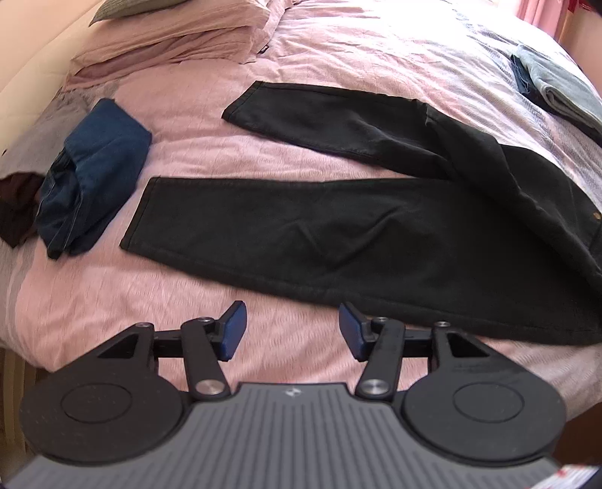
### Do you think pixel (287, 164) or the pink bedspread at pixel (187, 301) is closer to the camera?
The pink bedspread at pixel (187, 301), by the look of it.

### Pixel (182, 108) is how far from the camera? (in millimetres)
526 millimetres or so.

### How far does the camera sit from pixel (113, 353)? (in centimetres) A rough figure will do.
About 7 centimetres.

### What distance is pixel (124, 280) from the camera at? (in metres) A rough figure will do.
Looks like 0.35 metres.

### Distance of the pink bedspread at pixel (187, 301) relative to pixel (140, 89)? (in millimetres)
Close to 611 millimetres.

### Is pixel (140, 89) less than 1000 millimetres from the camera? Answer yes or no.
Yes

